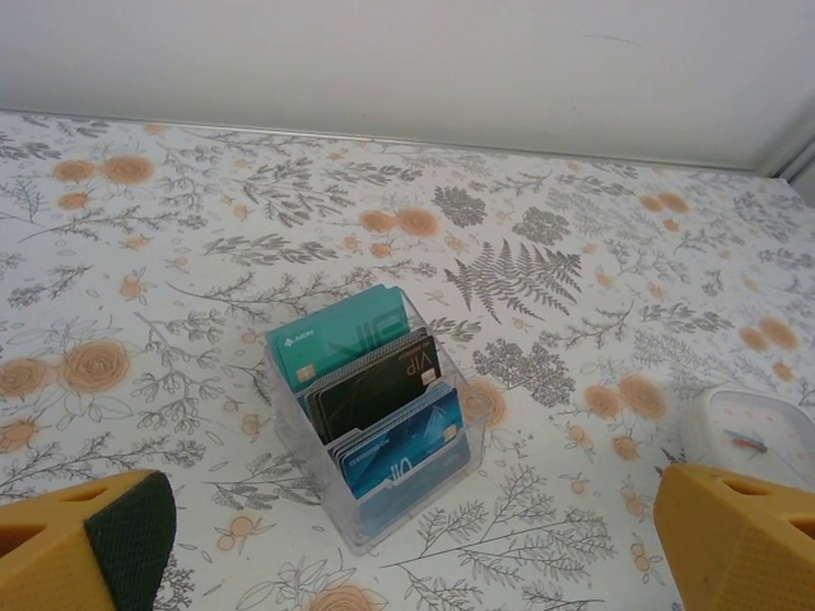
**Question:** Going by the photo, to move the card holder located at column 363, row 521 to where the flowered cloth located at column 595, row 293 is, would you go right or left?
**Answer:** right

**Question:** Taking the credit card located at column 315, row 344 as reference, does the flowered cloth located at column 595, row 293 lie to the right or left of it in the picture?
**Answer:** right

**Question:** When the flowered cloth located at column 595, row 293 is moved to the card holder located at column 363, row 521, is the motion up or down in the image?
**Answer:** down

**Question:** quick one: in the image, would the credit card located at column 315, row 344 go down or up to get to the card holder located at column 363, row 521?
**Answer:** down

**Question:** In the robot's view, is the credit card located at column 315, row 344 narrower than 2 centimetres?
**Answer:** No.

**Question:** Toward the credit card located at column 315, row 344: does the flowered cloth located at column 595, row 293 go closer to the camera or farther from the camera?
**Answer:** closer

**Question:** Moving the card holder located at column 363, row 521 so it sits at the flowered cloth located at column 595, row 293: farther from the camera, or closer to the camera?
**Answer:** farther

